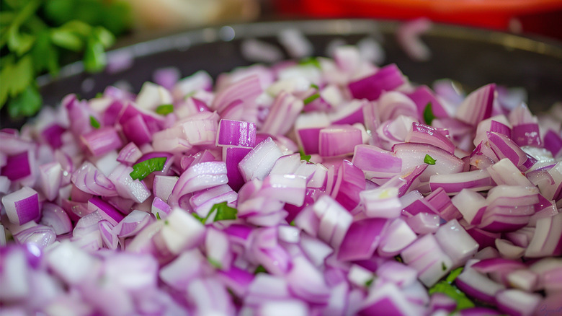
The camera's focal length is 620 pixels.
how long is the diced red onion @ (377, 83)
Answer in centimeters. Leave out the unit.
1.8

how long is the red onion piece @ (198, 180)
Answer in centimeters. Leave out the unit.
1.7

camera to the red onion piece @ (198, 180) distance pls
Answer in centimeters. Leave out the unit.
16.1

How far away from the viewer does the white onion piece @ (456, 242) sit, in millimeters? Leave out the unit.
156

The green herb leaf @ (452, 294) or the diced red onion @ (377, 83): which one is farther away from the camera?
diced red onion

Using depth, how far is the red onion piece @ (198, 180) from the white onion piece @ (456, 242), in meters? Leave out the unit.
0.068

